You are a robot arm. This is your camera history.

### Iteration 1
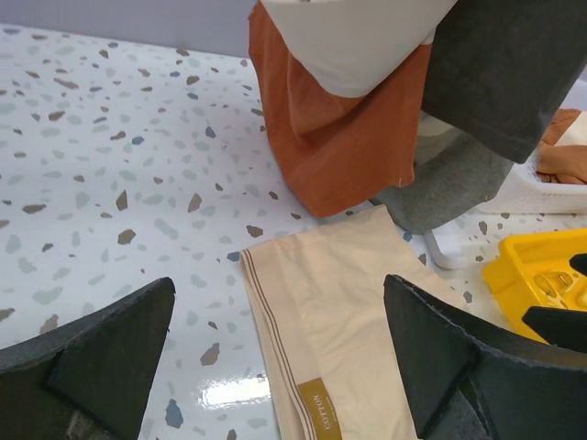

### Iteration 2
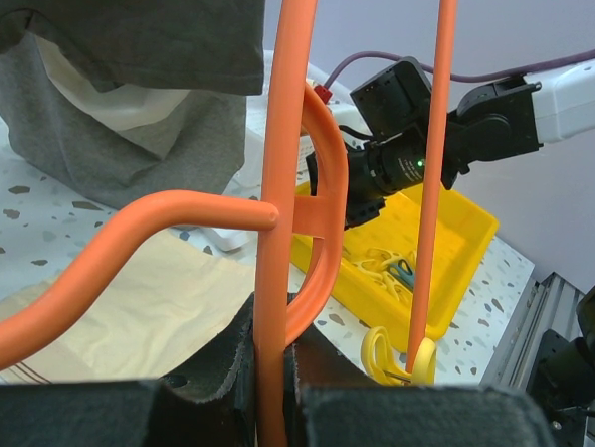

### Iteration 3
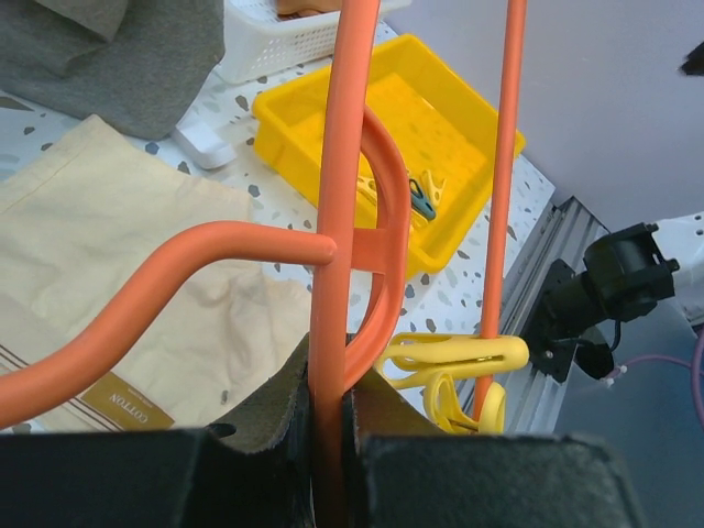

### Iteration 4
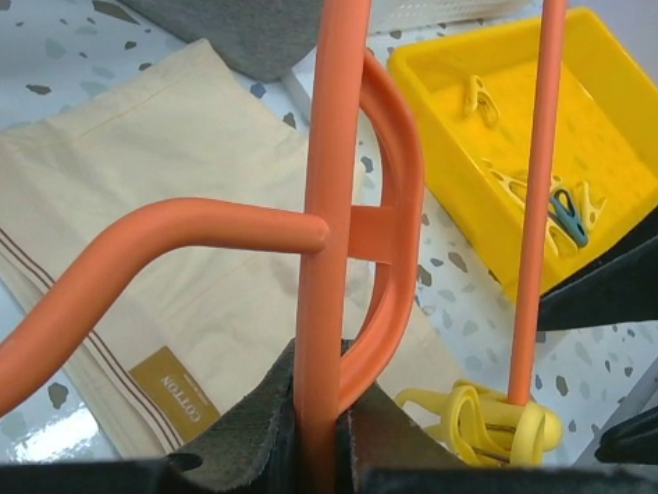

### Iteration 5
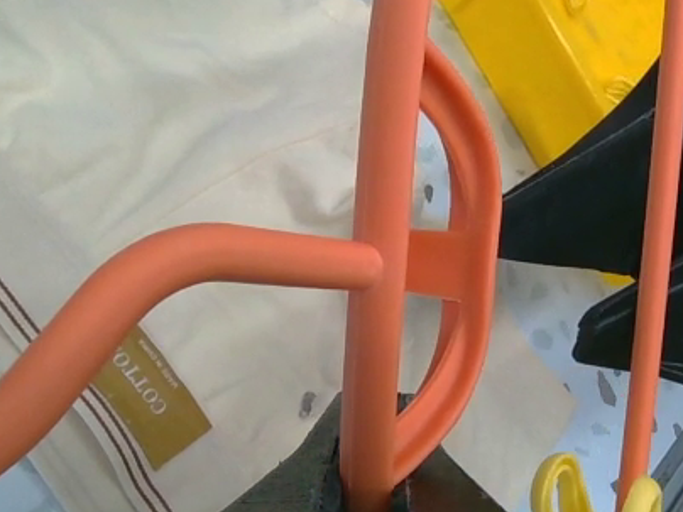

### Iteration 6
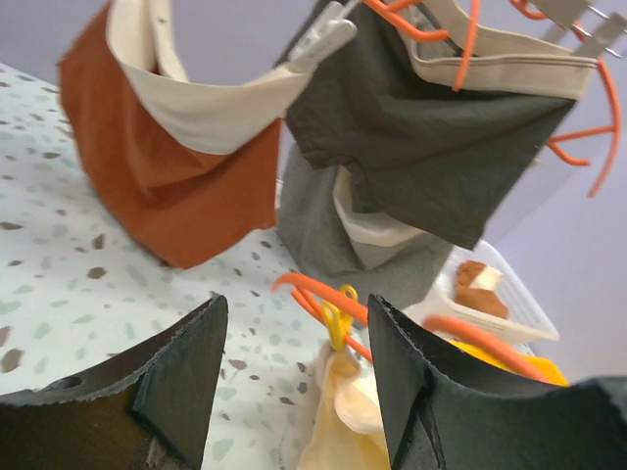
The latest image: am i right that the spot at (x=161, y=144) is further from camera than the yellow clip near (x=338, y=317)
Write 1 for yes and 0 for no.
1
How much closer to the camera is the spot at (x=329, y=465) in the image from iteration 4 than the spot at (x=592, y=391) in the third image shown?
17 inches
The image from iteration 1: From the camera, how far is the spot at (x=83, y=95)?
17 inches
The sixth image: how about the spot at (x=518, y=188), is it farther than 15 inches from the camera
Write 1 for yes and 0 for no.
1
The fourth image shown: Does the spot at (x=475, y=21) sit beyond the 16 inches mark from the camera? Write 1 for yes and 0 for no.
1
